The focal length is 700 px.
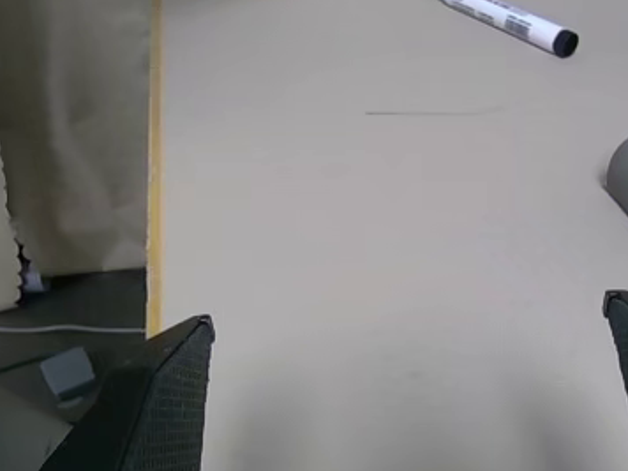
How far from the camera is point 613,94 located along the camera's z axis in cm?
35.2

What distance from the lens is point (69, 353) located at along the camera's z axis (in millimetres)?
1144

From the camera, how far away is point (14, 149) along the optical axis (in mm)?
1141

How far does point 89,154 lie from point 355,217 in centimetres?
98.4

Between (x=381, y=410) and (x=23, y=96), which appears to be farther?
(x=23, y=96)

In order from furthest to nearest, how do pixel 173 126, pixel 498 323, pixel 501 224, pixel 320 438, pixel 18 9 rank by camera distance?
pixel 18 9, pixel 173 126, pixel 501 224, pixel 498 323, pixel 320 438

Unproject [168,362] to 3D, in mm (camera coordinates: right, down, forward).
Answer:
(-23, 20, 109)

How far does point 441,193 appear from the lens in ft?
0.944

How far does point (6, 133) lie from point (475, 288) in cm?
105.1

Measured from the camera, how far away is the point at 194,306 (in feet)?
0.785

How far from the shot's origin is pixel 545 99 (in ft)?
1.145

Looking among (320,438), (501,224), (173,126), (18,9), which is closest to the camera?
(320,438)

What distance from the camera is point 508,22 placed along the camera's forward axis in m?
0.408

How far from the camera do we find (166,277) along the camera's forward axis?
25.3 centimetres

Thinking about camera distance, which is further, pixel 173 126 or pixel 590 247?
pixel 173 126

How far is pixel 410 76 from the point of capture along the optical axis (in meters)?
0.373

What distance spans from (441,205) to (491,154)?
0.156 feet

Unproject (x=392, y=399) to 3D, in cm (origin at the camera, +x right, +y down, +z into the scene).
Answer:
(2.3, 4.9, 20.2)

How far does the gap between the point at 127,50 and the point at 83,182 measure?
24.1cm

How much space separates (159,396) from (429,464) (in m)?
0.105

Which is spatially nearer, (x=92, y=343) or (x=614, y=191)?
(x=614, y=191)

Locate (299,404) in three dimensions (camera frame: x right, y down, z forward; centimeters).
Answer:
(-0.4, 5.0, 20.2)

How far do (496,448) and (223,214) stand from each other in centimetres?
14.6
